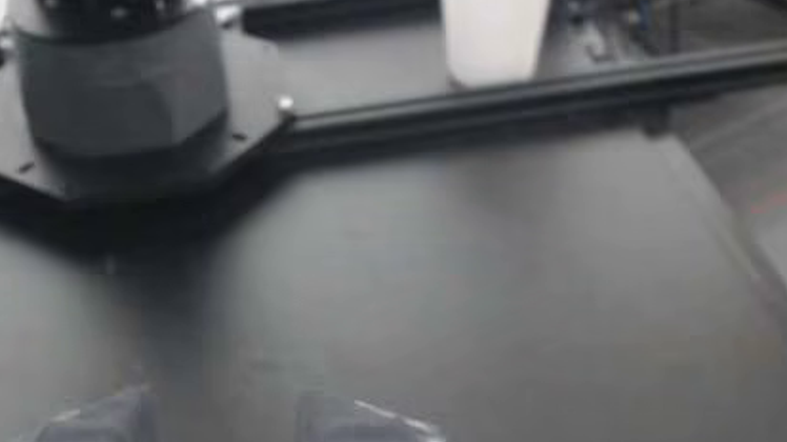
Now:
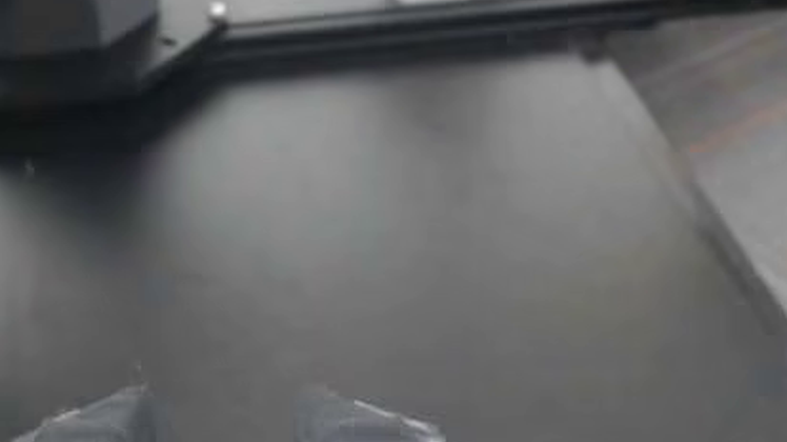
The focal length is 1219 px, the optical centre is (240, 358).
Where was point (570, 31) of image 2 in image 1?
[632, 107]
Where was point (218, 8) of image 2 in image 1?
[285, 101]
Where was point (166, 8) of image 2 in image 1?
[235, 104]
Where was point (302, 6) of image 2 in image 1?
[366, 94]
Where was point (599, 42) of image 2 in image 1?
[661, 116]
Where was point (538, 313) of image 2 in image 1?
[607, 391]
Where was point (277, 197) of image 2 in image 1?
[347, 284]
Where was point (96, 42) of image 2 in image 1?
[169, 141]
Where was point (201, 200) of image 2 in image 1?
[273, 290]
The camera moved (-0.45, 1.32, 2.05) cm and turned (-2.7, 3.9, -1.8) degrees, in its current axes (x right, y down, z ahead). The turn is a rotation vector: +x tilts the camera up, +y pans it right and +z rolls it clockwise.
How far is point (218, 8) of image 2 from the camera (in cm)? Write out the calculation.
In image 1: (285, 101)
Lens distortion: small
Corrected for the turn = (285, 101) rotated by (2.7, -3.9, 1.8) degrees = (211, 41)
Parallax in y = 41 − 8 = 33 px
Pixels from centre = 41 − 358 = -317 px
Depth = (focal length × move down − pixels from centre × move ahead) ÷ parallax = (1219 × 1.32 − (-317) × 2.05) ÷ 33 = (1609.08 − (-649.85)) ÷ 33 = 2258.93 ÷ 33 = 68.5 cm
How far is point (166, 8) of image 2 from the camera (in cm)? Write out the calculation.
In image 1: (235, 104)
Lens distortion: small
Corrected for the turn = (235, 104) rotated by (2.7, -3.9, 1.8) degrees = (160, 41)
Parallax in y = 41 − 8 = 33 px
Pixels from centre = 41 − 358 = -317 px
Depth = (focal length × move down − pixels from centre × move ahead) ÷ parallax = (1219 × 1.32 − (-317) × 2.05) ÷ 33 = (1609.08 − (-649.85)) ÷ 33 = 2258.93 ÷ 33 = 68.5 cm
